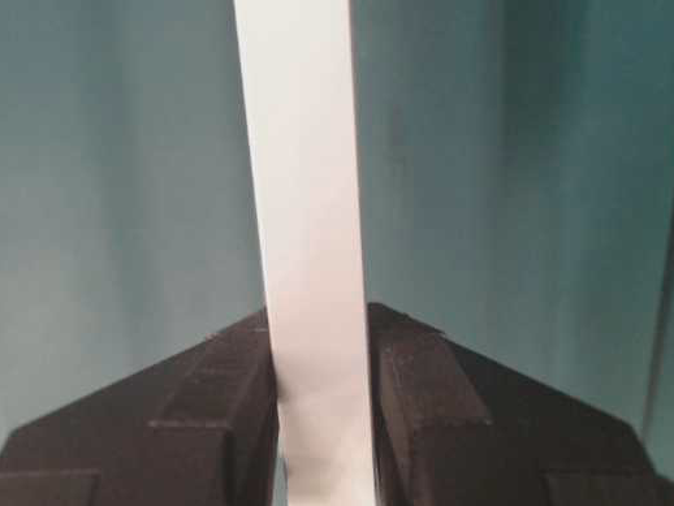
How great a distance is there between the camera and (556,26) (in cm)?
35.3

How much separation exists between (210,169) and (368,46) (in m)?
0.090

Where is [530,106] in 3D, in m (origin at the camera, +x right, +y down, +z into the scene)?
(0.083, -0.063, 0.366)

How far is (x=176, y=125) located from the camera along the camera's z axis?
0.375m

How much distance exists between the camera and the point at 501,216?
1.270 feet

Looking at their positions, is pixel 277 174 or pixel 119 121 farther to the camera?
pixel 119 121

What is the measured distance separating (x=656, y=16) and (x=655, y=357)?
16.4 centimetres

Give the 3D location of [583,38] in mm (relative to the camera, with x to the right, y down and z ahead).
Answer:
(102, -89, 354)

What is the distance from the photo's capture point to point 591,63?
14.08 inches

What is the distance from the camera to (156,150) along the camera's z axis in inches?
14.94

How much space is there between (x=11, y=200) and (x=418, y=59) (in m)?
0.196

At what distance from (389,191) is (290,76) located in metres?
0.273

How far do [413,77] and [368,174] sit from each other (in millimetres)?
47

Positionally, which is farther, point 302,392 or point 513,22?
point 513,22

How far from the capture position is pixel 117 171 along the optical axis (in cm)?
38.4

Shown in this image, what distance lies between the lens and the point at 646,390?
0.423 m

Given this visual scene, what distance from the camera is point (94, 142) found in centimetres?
37.8

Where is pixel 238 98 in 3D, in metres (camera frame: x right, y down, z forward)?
(-0.043, -0.067, 0.370)

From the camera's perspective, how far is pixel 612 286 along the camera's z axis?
400mm

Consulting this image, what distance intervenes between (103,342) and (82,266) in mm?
43
